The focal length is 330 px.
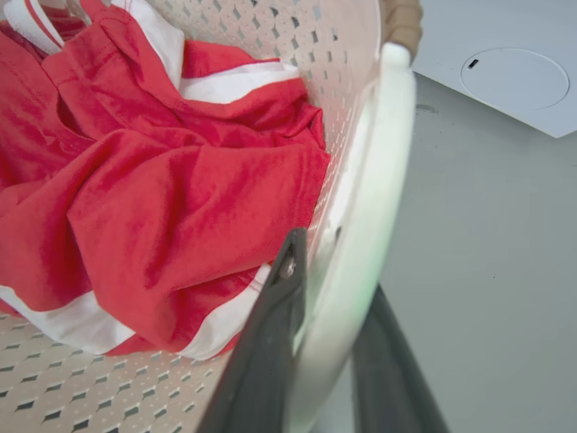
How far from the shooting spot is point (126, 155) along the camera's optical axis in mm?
188

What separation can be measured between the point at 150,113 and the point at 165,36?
0.050 metres

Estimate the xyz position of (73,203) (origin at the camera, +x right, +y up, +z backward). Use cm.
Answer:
(-11.8, 0.7, -18.6)

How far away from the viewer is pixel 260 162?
6.99 inches

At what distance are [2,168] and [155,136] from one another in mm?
91

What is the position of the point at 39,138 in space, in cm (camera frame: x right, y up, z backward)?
(-15.2, 4.8, -20.7)

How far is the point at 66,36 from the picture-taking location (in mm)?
224

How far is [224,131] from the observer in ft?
0.645

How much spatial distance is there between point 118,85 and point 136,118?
23 millimetres

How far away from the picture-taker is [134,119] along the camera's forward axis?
20.5 cm

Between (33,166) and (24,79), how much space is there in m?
0.055

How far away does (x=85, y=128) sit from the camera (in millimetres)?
203

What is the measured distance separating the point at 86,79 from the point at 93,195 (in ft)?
0.254

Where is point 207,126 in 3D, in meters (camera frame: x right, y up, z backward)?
(-0.049, 0.054, -0.199)

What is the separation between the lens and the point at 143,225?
0.169 meters

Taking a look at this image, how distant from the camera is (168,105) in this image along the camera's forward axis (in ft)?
0.658

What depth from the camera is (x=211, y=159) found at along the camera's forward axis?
181 millimetres
